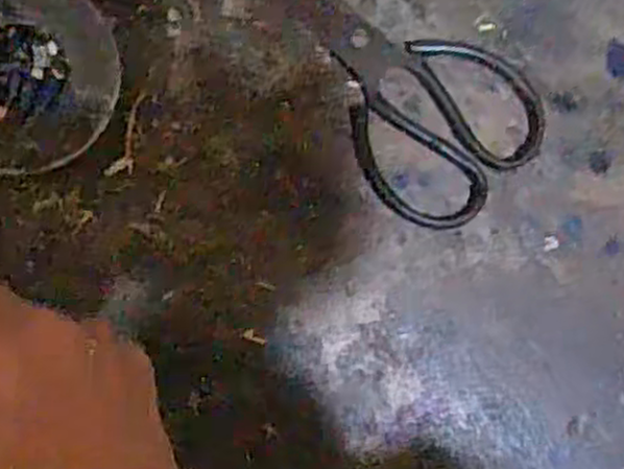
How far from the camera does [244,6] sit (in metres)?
0.482

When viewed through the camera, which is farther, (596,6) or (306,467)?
(596,6)

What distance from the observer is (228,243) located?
46.7cm

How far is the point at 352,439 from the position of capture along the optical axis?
457 mm

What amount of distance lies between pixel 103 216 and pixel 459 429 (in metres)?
0.235

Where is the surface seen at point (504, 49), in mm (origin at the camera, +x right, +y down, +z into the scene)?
(111, -107, 488)

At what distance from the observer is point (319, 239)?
0.469m

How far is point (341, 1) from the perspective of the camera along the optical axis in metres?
0.486

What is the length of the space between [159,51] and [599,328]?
0.978ft

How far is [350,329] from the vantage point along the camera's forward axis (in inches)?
18.35

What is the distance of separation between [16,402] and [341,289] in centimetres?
26.3

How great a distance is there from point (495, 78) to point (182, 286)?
0.217 meters

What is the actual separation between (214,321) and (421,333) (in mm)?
118

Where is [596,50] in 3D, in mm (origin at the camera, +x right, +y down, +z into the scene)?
(165, -107, 494)

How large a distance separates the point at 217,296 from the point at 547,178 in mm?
200

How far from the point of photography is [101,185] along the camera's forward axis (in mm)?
464

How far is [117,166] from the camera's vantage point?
46.6cm

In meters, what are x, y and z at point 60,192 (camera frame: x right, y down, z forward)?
(-0.144, -0.024, 0.462)

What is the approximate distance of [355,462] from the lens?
0.455 metres

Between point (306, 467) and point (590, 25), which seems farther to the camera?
point (590, 25)
